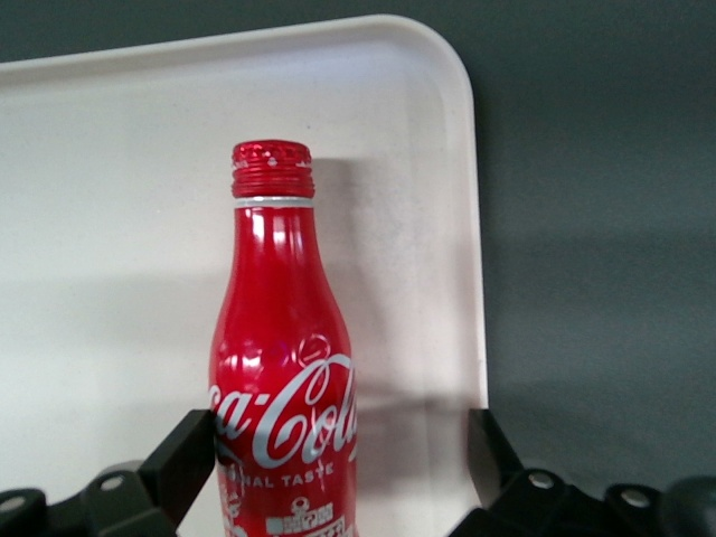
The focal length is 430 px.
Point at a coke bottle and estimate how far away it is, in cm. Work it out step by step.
Position in the image: (285, 369)
Edge pixels: (213, 344), (348, 336)
Apparent size = √((348 − 213)² + (344 − 336)²) = 135 px
Real size ≈ 4.5 cm
Depth = focal length × real size / apparent size = 430 × 4.5 / 135 = 14.3 cm
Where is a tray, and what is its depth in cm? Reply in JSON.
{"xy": [112, 135], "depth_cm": 19.1}
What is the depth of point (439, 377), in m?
0.185
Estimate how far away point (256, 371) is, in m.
0.132
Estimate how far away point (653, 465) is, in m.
0.182
